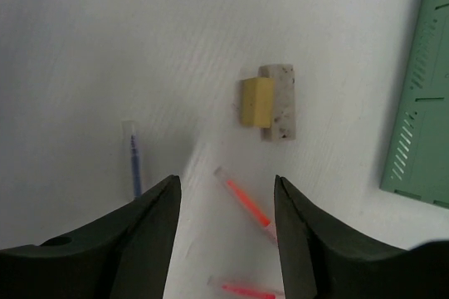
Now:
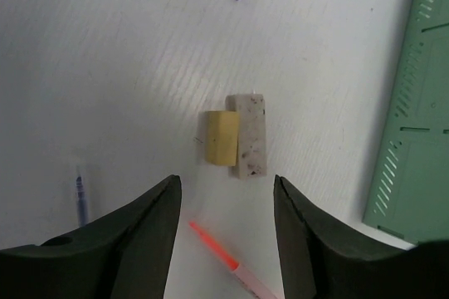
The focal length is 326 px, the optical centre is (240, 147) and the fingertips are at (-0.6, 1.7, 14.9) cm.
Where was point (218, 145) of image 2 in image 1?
[255, 109]
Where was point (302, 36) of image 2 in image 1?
[326, 13]
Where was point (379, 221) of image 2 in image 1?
[396, 185]
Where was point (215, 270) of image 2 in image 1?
[248, 225]
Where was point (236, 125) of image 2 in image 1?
[270, 91]
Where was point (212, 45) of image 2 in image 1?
[247, 19]
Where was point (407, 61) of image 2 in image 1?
[421, 37]
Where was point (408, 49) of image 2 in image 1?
[423, 26]
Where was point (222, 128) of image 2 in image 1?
[258, 93]
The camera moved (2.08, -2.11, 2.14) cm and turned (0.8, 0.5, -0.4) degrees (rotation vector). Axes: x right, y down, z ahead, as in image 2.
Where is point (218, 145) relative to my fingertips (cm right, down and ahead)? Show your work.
Same point in image 1: (255, 109)
Lens distortion: small
Corrected for the turn = (255, 109) rotated by (-0.8, -0.5, 0.4) degrees = (252, 114)
Disparity in x = 252 - 218 = 34 px
Pixels from centre = 252 - 240 = 12 px
Depth = (focal length * move right - pixels from centre * move ahead) / disparity = (326 * 2.08 - 12 * 2.14) / 34 = (678.08 - 25.68) / 34 = 652.4 / 34 = 19.2 cm
Right of the camera = (x - centre x) * depth / focal length = (218 - 240) * 19.2 / 326 = -1.3 cm
Down from the camera = (y - centre y) * depth / focal length = (145 - 147) * 19.2 / 326 = -0.1 cm
Offset = (right, down, depth) - fingertips = (-1.3, -0.1, 19.2) - (-0.6, 1.7, 14.9) = (-0.7, -1.8, 4.3) cm
Between the fingers? no
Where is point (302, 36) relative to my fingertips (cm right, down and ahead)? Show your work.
Same point in image 1: (326, 13)
Lens distortion: small
Corrected for the turn = (326, 13) rotated by (-0.8, -0.5, 0.4) degrees = (323, 19)
Disparity in x = 323 - 302 = 21 px
Pixels from centre = 323 - 240 = 83 px
Depth = (focal length * move right - pixels from centre * move ahead) / disparity = (326 * 2.08 - 83 * 2.14) / 21 = (678.08 - 177.62) / 21 = 500.46 / 21 = 23.8 cm
Right of the camera = (x - centre x) * depth / focal length = (302 - 240) * 23.8 / 326 = 4.5 cm
Down from the camera = (y - centre y) * depth / focal length = (36 - 147) * 23.8 / 326 = -8.1 cm
Offset = (right, down, depth) - fingertips = (4.5, -8.1, 23.8) - (-0.6, 1.7, 14.9) = (5.1, -9.8, 8.9) cm
Between the fingers? no
